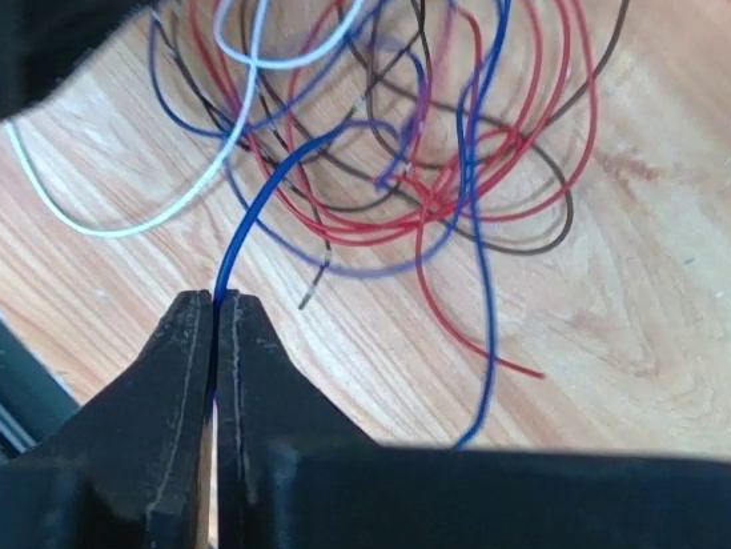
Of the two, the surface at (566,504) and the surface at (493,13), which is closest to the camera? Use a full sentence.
Out of the surface at (566,504) and the surface at (493,13), closest to the camera is the surface at (566,504).
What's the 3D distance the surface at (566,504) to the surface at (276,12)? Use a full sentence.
The estimated distance from the surface at (276,12) to the surface at (566,504) is 26.8cm.
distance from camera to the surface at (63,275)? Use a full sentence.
The depth at the surface at (63,275) is 30.8cm.
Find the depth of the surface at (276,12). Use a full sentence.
The depth of the surface at (276,12) is 28.2cm.
